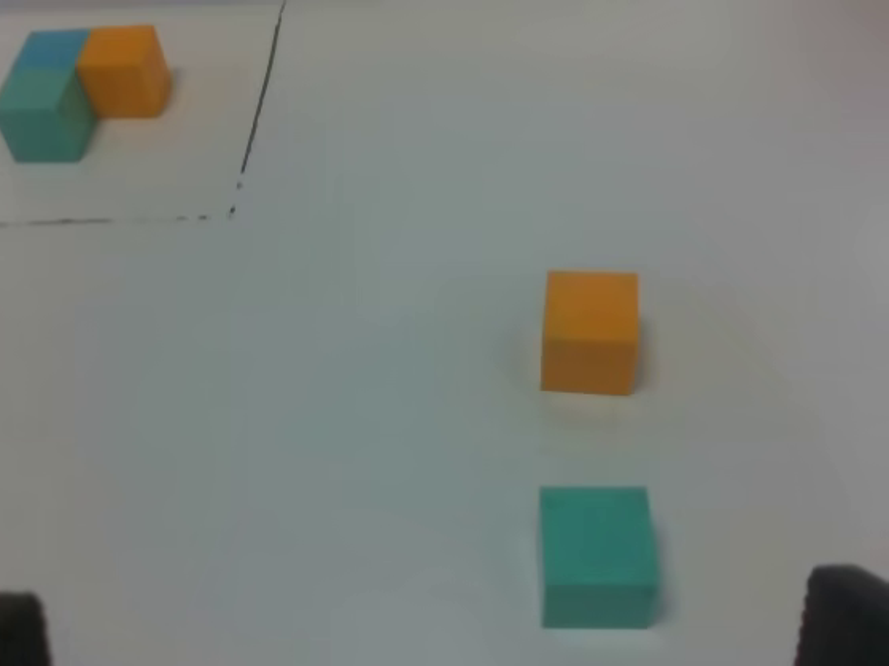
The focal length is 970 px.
The gripper must shift which way to line up with the loose orange block at (590, 329), left or right? Answer: right
Along the gripper's pointing direction, would the loose orange block at (590, 329) lie beyond a 62 centimetres advance? Answer: Nope
